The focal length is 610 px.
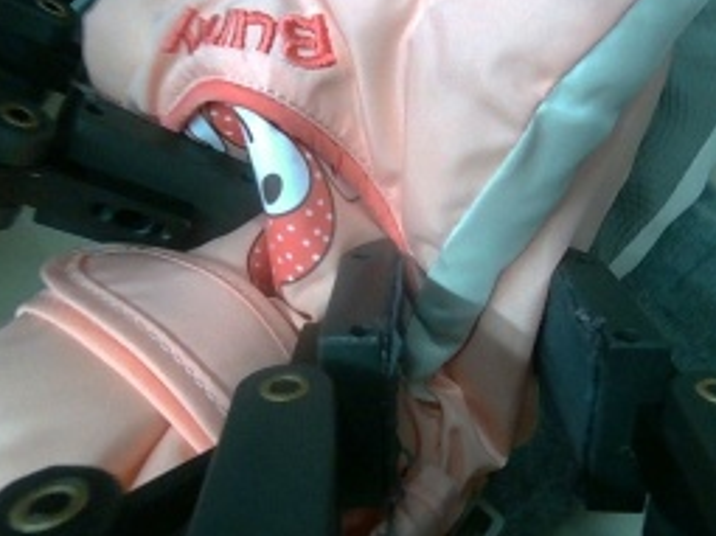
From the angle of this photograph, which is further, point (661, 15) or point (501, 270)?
point (501, 270)

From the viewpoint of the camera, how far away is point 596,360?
0.236 ft

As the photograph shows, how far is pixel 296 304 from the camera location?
0.097 meters

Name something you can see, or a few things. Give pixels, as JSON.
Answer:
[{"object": "glove", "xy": [402, 85]}]

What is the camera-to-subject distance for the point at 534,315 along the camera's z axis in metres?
0.090

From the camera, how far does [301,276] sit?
0.313 ft

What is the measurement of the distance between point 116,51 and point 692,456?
11.8 cm

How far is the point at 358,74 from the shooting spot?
0.287 ft

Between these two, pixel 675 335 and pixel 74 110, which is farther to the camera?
pixel 675 335

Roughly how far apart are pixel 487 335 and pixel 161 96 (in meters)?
0.073

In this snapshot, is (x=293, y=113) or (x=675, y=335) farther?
(x=675, y=335)

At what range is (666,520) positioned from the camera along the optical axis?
0.064m

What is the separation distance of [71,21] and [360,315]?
8.9 centimetres

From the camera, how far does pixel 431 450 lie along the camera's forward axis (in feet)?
0.302

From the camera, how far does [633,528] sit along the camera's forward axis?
0.139 m

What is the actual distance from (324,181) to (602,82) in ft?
0.135

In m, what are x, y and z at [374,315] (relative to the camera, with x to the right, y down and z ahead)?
(0.002, 0.006, 0.077)

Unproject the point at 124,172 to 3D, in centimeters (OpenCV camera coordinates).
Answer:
(-4.0, -1.7, 11.0)
